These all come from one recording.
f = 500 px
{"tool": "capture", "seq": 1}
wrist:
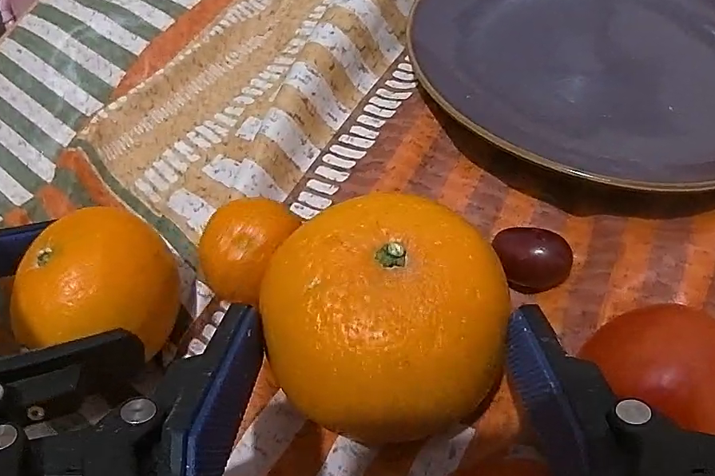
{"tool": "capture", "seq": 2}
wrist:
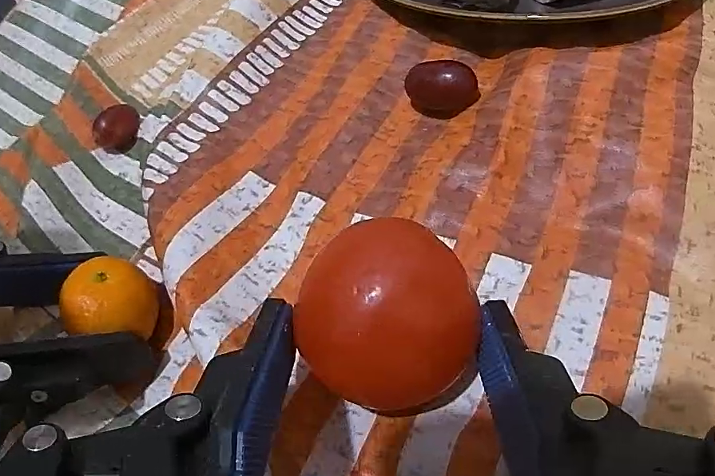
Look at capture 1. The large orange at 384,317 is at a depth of 10.0 cm.
